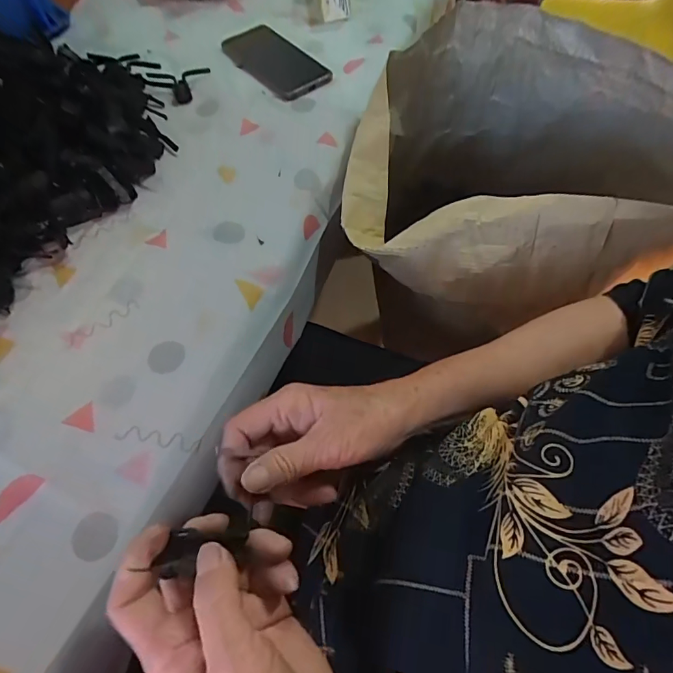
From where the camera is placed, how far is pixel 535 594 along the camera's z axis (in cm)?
18.7

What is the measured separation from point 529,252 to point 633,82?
8.77 inches

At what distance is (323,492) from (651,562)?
6.93 inches

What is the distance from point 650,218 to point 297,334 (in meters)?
0.341

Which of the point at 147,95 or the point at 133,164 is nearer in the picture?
the point at 133,164

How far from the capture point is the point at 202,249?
1.483ft

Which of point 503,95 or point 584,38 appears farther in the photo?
point 503,95

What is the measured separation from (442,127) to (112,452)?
566mm

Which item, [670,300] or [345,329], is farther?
[345,329]

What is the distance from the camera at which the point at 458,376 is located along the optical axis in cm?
31.1

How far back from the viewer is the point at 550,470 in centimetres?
21.4

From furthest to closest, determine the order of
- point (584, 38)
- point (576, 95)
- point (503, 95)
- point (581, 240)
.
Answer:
point (503, 95) → point (576, 95) → point (584, 38) → point (581, 240)

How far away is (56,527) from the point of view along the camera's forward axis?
32.0 centimetres

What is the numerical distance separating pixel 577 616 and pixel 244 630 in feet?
0.456

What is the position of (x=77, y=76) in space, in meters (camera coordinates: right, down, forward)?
(-0.268, -0.269, 0.469)

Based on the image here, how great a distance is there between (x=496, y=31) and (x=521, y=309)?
0.320m

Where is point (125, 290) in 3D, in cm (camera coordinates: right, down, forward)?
(-20.0, -4.3, 42.9)

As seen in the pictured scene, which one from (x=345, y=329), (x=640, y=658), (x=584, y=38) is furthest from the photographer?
(x=345, y=329)

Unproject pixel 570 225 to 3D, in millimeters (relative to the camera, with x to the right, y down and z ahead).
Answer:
(202, -96, 391)

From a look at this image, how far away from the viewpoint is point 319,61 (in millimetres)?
610

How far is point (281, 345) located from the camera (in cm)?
46.1

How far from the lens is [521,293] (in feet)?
1.431

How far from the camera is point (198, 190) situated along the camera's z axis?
489 mm
